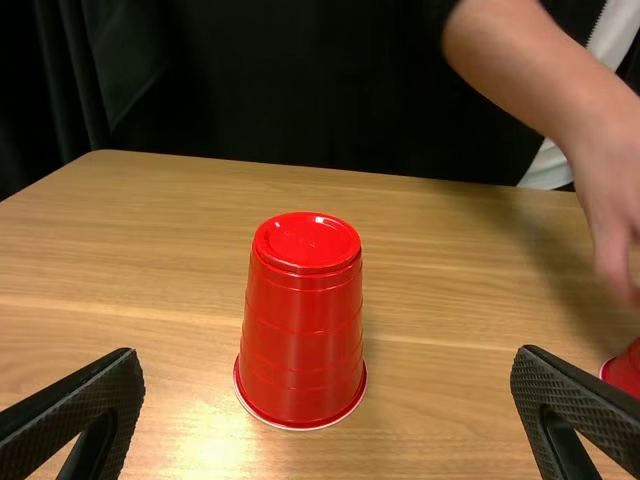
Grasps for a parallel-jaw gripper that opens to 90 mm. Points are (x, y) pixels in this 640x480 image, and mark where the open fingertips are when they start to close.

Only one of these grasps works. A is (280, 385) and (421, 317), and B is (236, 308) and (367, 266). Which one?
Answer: B

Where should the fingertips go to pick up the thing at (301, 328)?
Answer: [[228, 286], [379, 295]]

